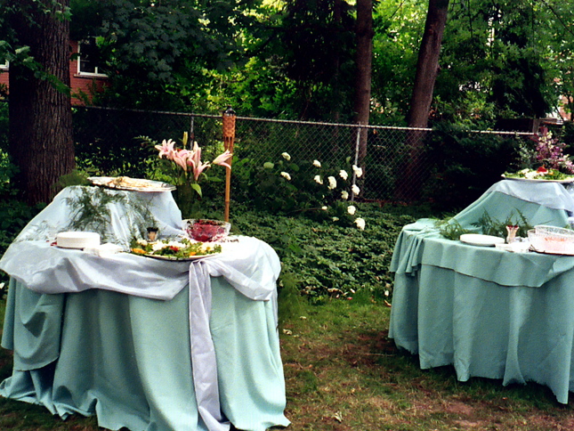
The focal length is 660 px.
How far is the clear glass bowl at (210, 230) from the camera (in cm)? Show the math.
Edges: (186, 228), (230, 228)
Physical size ≈ 26.2 cm
Size in pixels = 230 - 186 = 44 px
Distance from the camera = focal length × physical size / size in pixels = 660 × 26.2 / 44 = 393.0 cm
